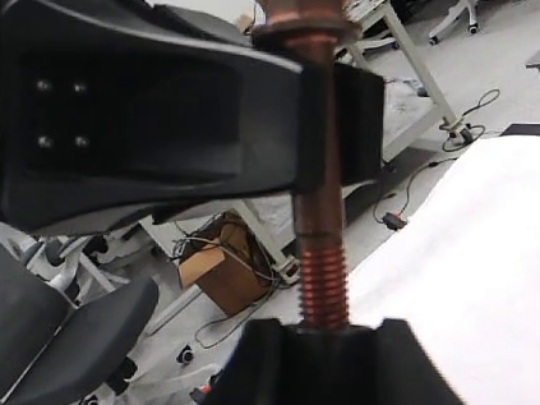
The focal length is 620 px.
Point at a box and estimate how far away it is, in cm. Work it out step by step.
Pixel: (226, 280)
Edges: (198, 233), (248, 305)
Size in the image = sqrt((248 - 198)**2 + (305 - 233)**2) = 88 px
True size ~ 32.8 cm
Distance = focal length * true size / size in the image = 620 * 32.8 / 88 = 231.1 cm
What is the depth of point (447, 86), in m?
2.971
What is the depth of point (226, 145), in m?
0.135
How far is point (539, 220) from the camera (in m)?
0.576
